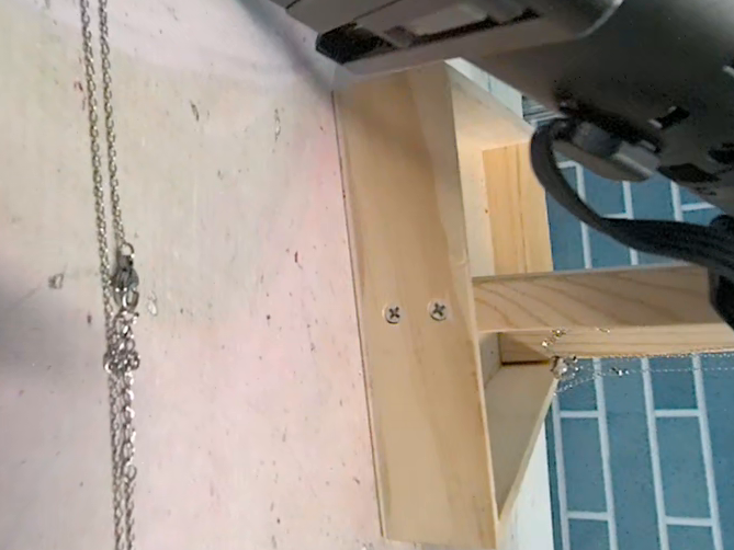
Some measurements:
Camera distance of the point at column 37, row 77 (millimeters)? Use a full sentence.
Seen from the camera, the point at column 37, row 77 lies at a depth of 116mm.

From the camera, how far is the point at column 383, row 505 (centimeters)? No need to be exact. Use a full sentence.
Seen from the camera, the point at column 383, row 505 lies at a depth of 27cm.

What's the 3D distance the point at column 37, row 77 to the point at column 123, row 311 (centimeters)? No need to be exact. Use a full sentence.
The point at column 37, row 77 and the point at column 123, row 311 sit about 4cm from each other.

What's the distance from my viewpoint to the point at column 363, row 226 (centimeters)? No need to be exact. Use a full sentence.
The point at column 363, row 226 appears at a camera distance of 26cm.

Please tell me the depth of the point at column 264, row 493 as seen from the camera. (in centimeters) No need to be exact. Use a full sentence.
In camera coordinates, the point at column 264, row 493 has a depth of 19cm.

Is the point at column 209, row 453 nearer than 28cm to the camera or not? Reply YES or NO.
YES

